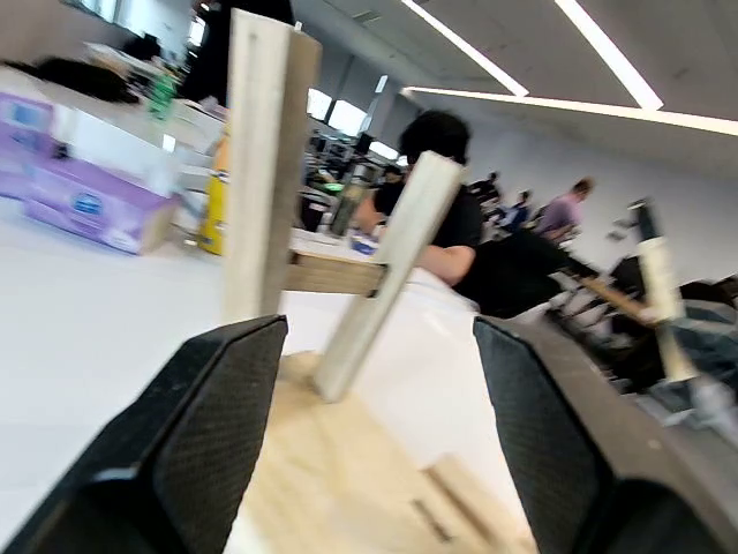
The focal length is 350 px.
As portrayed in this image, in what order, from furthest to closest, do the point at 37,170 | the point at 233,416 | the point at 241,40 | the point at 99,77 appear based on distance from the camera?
1. the point at 99,77
2. the point at 37,170
3. the point at 241,40
4. the point at 233,416

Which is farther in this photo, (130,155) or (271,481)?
(130,155)

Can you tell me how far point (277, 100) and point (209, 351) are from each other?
0.400ft

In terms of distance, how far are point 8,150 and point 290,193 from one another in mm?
411

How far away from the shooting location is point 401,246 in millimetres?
288

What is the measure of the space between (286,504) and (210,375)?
18.0 cm

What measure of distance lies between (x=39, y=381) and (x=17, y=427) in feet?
0.13

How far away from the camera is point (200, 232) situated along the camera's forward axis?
0.49 metres

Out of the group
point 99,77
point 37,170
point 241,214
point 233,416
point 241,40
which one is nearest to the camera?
point 233,416

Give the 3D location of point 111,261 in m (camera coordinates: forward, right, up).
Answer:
(0.377, -0.285, 0.044)

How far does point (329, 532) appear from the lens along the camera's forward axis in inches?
8.01

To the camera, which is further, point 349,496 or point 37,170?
point 37,170

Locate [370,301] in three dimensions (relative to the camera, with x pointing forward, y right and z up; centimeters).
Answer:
(29.7, -0.5, 0.0)

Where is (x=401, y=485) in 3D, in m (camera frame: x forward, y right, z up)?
(0.253, 0.018, -0.132)

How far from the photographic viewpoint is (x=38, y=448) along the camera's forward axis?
195mm

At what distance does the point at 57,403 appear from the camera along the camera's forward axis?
22.2 centimetres

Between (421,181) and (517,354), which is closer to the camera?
(517,354)

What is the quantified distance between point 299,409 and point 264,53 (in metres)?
0.23

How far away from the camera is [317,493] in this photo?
0.22m

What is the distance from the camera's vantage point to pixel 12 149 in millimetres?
364

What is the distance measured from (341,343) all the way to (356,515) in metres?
0.13

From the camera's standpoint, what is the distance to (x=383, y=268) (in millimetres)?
282

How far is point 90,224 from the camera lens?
0.38m
